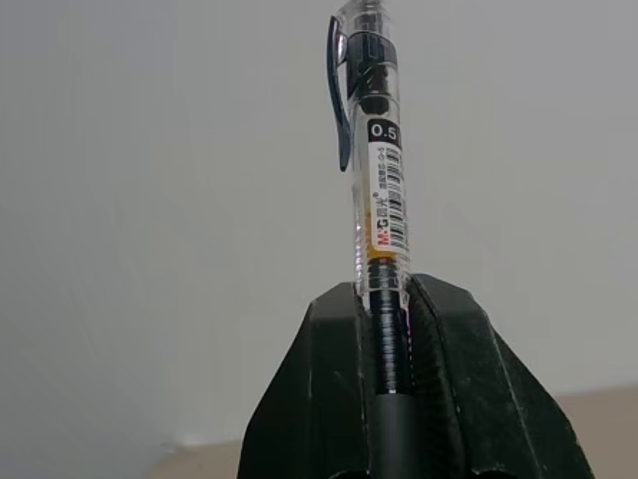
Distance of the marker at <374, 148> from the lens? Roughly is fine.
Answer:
approximately 4 inches
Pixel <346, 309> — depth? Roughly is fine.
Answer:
approximately 3 inches
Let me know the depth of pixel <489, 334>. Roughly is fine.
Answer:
approximately 3 inches
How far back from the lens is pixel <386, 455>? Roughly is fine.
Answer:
approximately 3 inches
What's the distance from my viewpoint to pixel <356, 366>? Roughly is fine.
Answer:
approximately 3 inches
